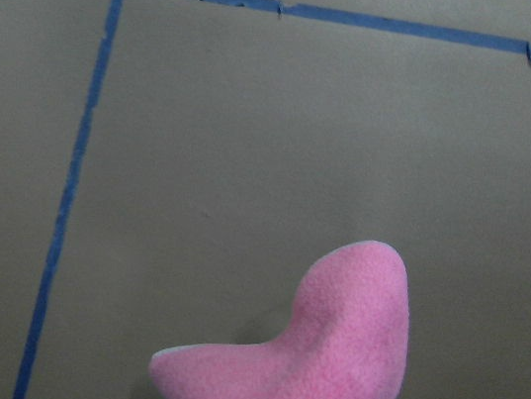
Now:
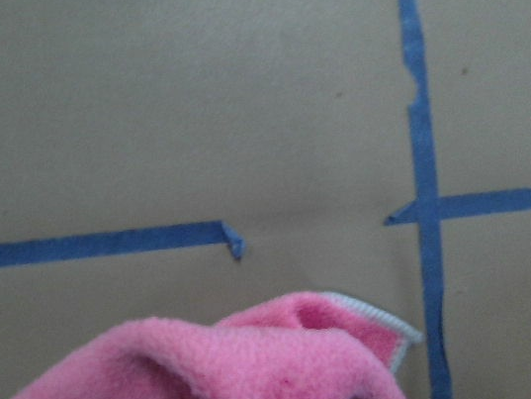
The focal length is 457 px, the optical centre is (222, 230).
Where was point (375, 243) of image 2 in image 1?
out of view
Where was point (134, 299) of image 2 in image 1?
[465, 68]
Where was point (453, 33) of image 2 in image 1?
out of view
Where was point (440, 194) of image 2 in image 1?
out of view
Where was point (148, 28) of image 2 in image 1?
out of view
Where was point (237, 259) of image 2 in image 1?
[530, 63]
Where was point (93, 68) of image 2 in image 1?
out of view
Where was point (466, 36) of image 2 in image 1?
out of view
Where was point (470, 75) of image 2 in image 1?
out of view
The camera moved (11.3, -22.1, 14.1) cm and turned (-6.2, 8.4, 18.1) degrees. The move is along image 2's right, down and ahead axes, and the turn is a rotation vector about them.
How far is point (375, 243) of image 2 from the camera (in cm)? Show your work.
In image 1: out of view, so can't triangulate
Estimated depth ~ 19.4 cm
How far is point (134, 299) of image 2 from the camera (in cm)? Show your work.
In image 1: (465, 68)
Lens distortion: small
Corrected for the turn = (465, 68) rotated by (6.2, -8.4, -18.1) degrees = (328, -37)
Parallax in y = -37 - 299 = -336 px
Pixels from centre = -37 - 230 = -267 px
Depth = (focal length * move down - pixels from centre * move ahead) / parallax = (457 * (-22.1) - (-267) * 14.1) / (-336) = (-10099.7 - (-3764.7)) / (-336) = -6335 / (-336) = 18.9 cm
